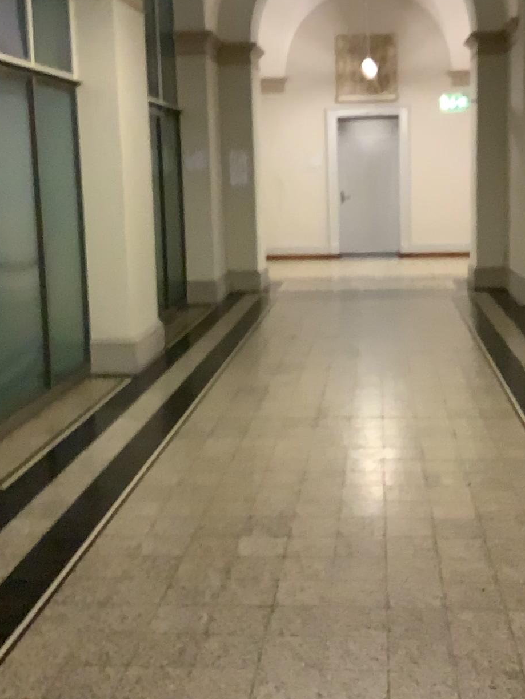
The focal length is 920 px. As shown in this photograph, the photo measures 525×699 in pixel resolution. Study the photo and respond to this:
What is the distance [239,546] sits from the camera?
3.79 metres

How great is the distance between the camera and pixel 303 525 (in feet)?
13.0

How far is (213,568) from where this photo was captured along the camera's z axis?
3.60 meters

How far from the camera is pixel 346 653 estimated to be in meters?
2.95

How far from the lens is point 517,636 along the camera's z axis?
118 inches

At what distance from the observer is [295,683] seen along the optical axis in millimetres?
2803

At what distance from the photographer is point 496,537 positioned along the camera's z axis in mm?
3766

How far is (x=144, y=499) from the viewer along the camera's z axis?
14.3ft

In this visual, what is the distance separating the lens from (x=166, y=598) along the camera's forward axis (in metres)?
3.37
